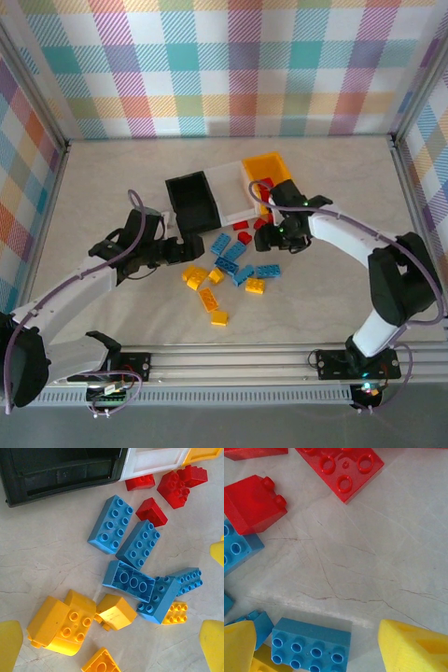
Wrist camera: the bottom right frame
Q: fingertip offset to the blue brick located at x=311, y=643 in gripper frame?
left 3 mm, down 47 mm, forward 31 mm
